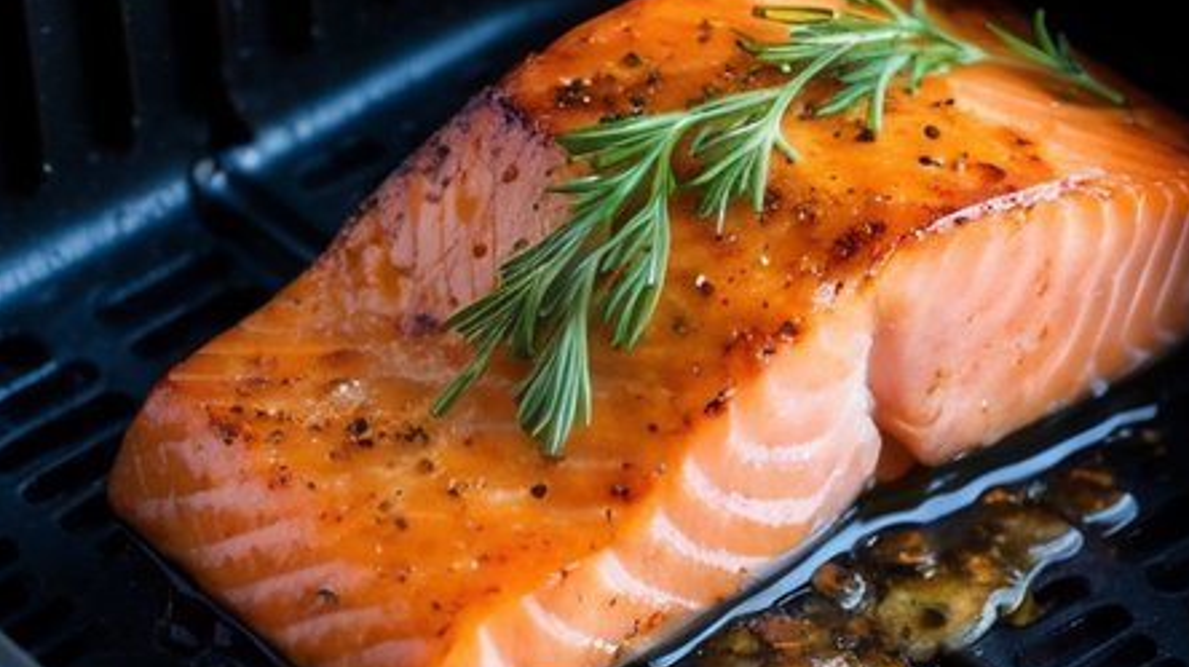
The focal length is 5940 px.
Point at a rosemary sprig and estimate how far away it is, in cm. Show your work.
Position in the image: (716, 175)
Opposite edges: (435, 405), (1043, 14)
Size in the image = sqrt((1043 - 435)^2 + (405 - 14)^2) = 723 px
True size: about 8.9 cm
Depth = focal length * true size / size in the image = 5940 * 8.9 / 723 = 73.1 cm
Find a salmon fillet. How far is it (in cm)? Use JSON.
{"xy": [716, 379], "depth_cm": 72.2}
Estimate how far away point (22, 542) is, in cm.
73.4
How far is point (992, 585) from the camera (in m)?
0.727
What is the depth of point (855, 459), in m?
0.739
